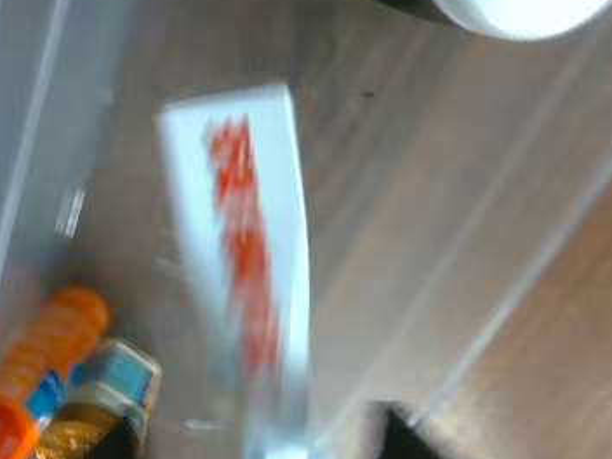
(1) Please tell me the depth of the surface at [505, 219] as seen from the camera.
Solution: 9.3 inches
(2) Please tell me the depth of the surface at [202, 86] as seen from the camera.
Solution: 8.2 inches
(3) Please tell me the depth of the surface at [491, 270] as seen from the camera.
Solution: 9.7 inches
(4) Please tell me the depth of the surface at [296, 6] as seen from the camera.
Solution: 7.8 inches
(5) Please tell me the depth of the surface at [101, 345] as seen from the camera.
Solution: 9.6 inches
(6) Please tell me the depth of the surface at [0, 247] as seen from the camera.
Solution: 9.4 inches
